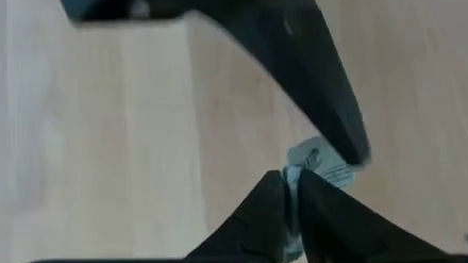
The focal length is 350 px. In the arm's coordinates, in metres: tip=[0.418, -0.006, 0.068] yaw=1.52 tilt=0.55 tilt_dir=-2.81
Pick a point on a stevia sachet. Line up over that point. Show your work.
Stevia sachet: at (314, 162)
Going straight down, the gripper lands at: (307, 179)
Gap right in the picture ≈ 0.010 m
Gap up in the picture ≈ 0.006 m
Picture right, in the arm's axes = (cos(yaw), sin(yaw)) = (cos(1.52), sin(1.52)) = (0.051, 0.999)
Picture up, in the arm's axes = (-sin(yaw), cos(yaw)) = (-0.999, 0.051)
Move = gap right * picture right + gap up * picture up = 0.010 * (0.051, 0.999) + 0.006 * (-0.999, 0.051) = (-0.005, 0.010) m
New position = tip + move = (0.418, -0.006) + (-0.005, 0.010) = (0.413, 0.004) m
Distance to move = sqrt((-0.005)^2 + 0.010^2) = 0.011 m
Lined up to begin with (within 0.02 m)? 0.011 < 0.02, so yes
